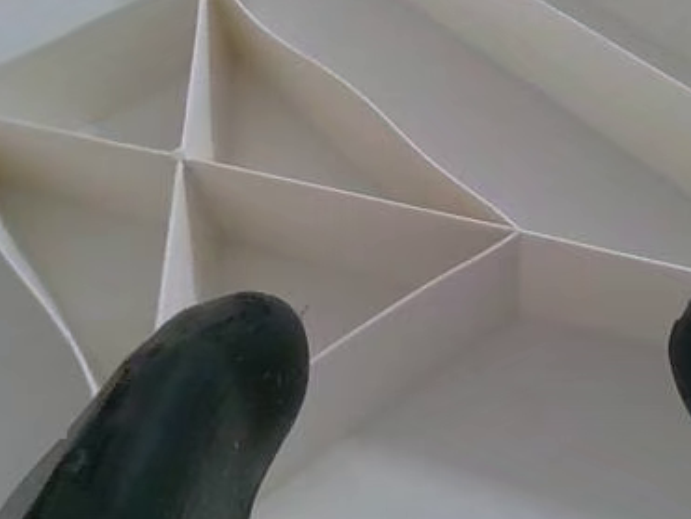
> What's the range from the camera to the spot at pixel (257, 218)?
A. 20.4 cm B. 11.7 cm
A
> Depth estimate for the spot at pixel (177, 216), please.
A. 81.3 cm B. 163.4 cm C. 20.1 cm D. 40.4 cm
C
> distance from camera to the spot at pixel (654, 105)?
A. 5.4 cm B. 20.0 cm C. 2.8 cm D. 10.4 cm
B
